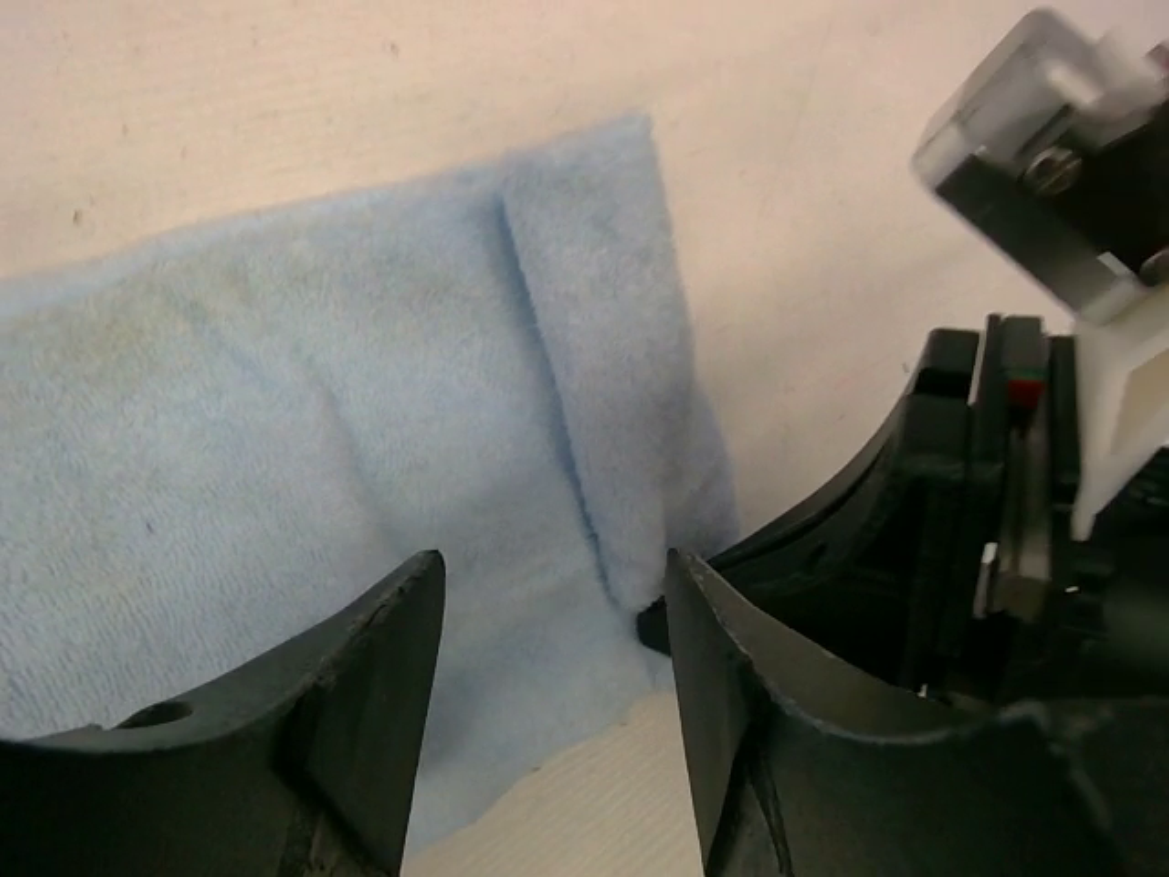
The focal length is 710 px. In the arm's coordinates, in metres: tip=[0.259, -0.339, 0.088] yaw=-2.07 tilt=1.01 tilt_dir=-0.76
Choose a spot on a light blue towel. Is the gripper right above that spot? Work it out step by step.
Light blue towel: pixel (265, 406)
Spot straight below the gripper: (473, 552)
Offset right in the image: about -0.059 m
Offset up in the image: about 0.040 m
Image right, in the arm's axes = (cos(yaw), sin(yaw)) = (cos(-2.07), sin(-2.07)) = (-0.479, -0.878)
Image up, in the arm's axes = (-sin(yaw), cos(yaw)) = (0.878, -0.479)
Move = offset right * image right + offset up * image up = -0.059 * (-0.479, -0.878) + 0.040 * (0.878, -0.479) = (0.063, 0.033) m
New position = tip + move = (0.259, -0.339) + (0.063, 0.033) = (0.322, -0.306) m
Length of the move = sqrt(0.063^2 + 0.033^2) = 0.071 m
Lined up (within 0.02 m)? 0.071 >= 0.02, so no
